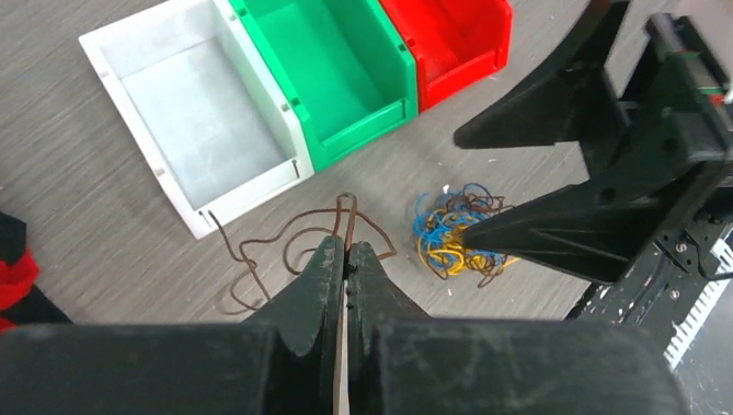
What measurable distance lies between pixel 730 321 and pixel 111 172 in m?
0.70

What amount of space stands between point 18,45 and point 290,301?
18.43 inches

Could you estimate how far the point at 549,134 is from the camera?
0.29 m

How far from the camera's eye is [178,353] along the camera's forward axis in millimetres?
33

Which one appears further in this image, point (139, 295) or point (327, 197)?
point (327, 197)

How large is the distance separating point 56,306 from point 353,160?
0.973 feet

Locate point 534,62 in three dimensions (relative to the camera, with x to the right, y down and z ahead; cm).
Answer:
(19.5, -16.9, 55.1)

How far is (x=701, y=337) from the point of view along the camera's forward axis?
56.3 cm

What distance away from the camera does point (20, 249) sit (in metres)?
0.37

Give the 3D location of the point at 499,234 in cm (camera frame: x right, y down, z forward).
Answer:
(6.8, 1.4, 24.7)

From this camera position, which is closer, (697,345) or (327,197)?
(327,197)

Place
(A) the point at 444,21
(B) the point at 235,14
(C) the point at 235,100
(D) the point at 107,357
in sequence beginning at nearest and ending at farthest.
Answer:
(D) the point at 107,357 → (B) the point at 235,14 → (C) the point at 235,100 → (A) the point at 444,21

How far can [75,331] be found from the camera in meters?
0.03

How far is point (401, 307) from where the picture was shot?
8.9 cm

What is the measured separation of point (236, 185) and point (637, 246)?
33.6cm

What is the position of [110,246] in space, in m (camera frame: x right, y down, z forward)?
(-0.228, 0.035, 0.412)

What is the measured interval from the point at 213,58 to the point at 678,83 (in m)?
0.39

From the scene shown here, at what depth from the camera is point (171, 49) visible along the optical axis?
430 millimetres

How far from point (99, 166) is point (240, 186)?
135mm

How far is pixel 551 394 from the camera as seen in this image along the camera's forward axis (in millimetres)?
32

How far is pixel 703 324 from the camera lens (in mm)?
566

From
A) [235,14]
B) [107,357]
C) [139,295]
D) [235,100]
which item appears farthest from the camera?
[235,100]
